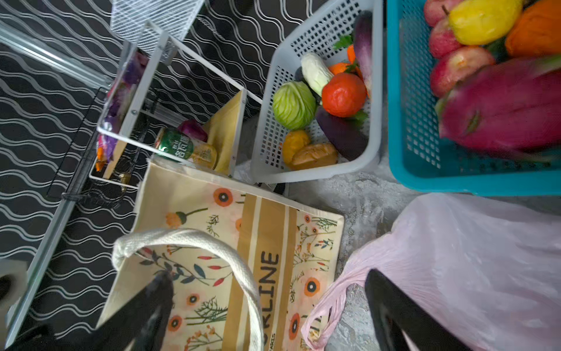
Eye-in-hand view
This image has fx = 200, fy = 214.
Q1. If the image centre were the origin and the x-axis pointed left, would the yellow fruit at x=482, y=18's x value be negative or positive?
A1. Negative

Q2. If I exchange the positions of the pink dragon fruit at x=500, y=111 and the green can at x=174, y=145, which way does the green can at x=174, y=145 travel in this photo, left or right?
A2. Right

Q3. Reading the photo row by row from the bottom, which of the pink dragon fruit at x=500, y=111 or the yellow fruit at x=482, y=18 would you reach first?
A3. The pink dragon fruit

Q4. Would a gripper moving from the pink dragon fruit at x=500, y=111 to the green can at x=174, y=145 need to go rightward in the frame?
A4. No

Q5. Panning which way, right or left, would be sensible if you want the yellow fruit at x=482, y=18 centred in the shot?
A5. Right

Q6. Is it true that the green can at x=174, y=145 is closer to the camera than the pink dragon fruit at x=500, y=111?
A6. No

